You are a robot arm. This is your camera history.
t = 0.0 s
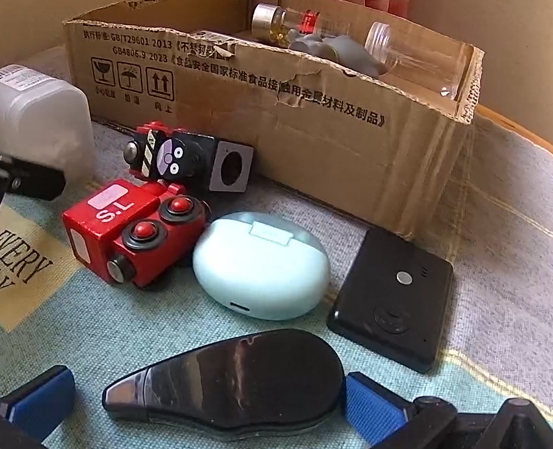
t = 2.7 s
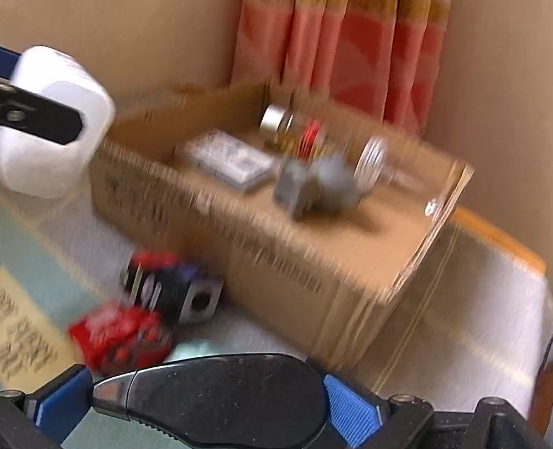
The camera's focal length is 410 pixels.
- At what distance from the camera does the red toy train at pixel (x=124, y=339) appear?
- 21.5 centimeters
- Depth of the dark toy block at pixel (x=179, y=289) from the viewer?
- 23.6 centimeters
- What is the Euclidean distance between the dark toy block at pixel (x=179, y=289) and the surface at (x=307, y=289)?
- 7.5 centimeters
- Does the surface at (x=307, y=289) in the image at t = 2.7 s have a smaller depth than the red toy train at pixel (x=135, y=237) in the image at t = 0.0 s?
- no
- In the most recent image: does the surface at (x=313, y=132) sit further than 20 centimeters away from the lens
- yes
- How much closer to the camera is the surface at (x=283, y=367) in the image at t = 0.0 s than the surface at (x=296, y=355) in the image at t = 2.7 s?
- 13.7 centimeters
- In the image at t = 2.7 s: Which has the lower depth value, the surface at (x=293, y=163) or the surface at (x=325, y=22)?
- the surface at (x=293, y=163)
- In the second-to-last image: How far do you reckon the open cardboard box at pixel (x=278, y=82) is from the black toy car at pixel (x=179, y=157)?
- 6.0 centimeters
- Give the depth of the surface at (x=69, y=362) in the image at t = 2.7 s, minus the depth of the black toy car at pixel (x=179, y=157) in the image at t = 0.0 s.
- 3.9 centimeters
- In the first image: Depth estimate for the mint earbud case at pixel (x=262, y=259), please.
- 16.5 centimeters
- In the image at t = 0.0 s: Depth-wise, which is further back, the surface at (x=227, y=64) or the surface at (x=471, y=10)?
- the surface at (x=471, y=10)
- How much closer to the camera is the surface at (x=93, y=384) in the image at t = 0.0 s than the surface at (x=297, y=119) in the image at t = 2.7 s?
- 28.5 centimeters
